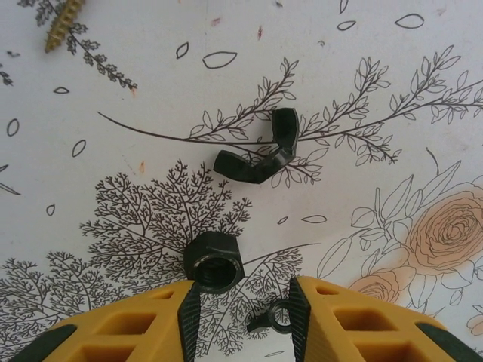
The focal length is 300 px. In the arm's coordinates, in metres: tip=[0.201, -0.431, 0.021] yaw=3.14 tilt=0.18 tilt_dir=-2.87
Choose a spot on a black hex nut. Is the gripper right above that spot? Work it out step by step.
Black hex nut: at (213, 262)
Where the gripper would land: (241, 280)
Gap right in the picture ~ -0.008 m
Gap up in the picture ~ 0.005 m
Picture right, in the arm's axes = (cos(yaw), sin(yaw)) = (cos(3.14), sin(3.14)) = (-1.000, 0.002)
Picture up, in the arm's axes = (-sin(yaw), cos(yaw)) = (-0.002, -1.000)
Move = gap right * picture right + gap up * picture up = -0.008 * (-1.000, 0.002) + 0.005 * (-0.002, -1.000) = (0.008, -0.005) m
Target = tip + move = (0.201, -0.431) + (0.008, -0.005) = (0.209, -0.436) m
Distance to move = sqrt(0.008**2 + (-0.005)**2) = 0.009 m
Lined up (within 0.02 m)? 0.009 < 0.02, so yes
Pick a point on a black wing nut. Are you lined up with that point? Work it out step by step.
Black wing nut: at (269, 164)
Where the gripper would land: (241, 280)
Gap right in the picture ~ 0.008 m
Gap up in the picture ~ 0.042 m
Picture right, in the arm's axes = (cos(yaw), sin(yaw)) = (cos(3.14), sin(3.14)) = (-1.000, 0.002)
Picture up, in the arm's axes = (-sin(yaw), cos(yaw)) = (-0.002, -1.000)
Move = gap right * picture right + gap up * picture up = 0.008 * (-1.000, 0.002) + 0.042 * (-0.002, -1.000) = (-0.008, -0.042) m
Target = tip + move = (0.201, -0.431) + (-0.008, -0.042) = (0.193, -0.473) m
Distance to move = sqrt((-0.008)**2 + (-0.042)**2) = 0.043 m
Lined up (within 0.02 m)? 0.043 >= 0.02, so no
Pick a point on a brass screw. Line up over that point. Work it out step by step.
Brass screw: at (62, 24)
Where the gripper would land: (241, 280)
Gap right in the picture ~ -0.038 m
Gap up in the picture ~ 0.076 m
Picture right, in the arm's axes = (cos(yaw), sin(yaw)) = (cos(3.14), sin(3.14)) = (-1.000, 0.002)
Picture up, in the arm's axes = (-sin(yaw), cos(yaw)) = (-0.002, -1.000)
Move = gap right * picture right + gap up * picture up = -0.038 * (-1.000, 0.002) + 0.076 * (-0.002, -1.000) = (0.038, -0.076) m
Target = tip + move = (0.201, -0.431) + (0.038, -0.076) = (0.239, -0.507) m
Distance to move = sqrt(0.038**2 + (-0.076)**2) = 0.085 m
Lined up to begin with (within 0.02 m)? 0.085 >= 0.02, so no
